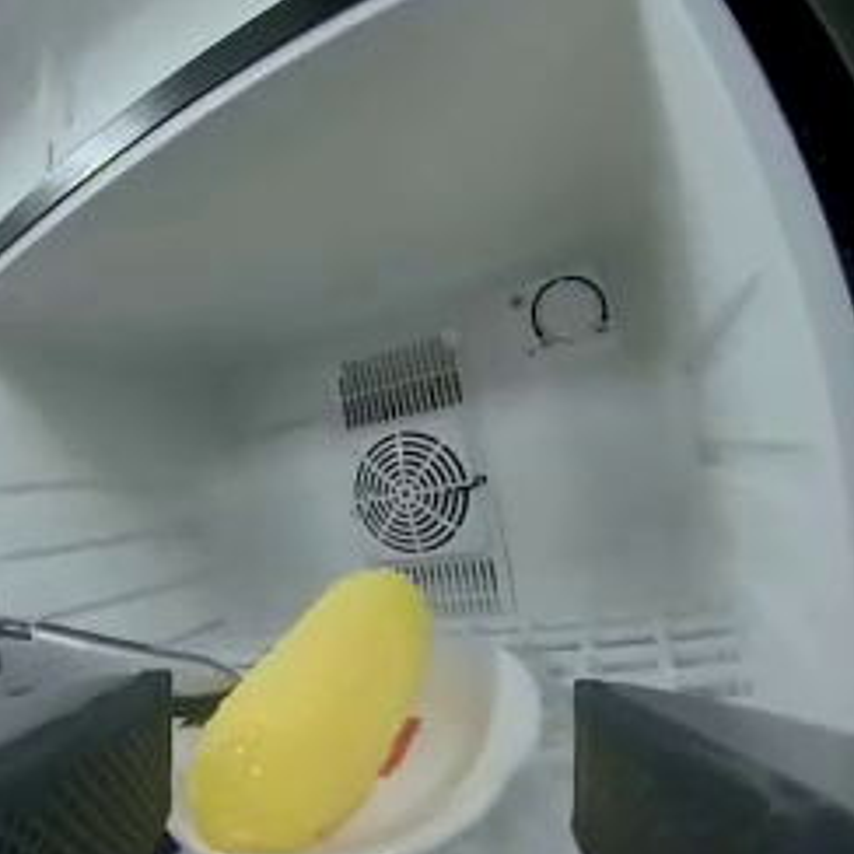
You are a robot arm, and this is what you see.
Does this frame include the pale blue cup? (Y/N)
N
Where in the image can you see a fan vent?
(418, 491)
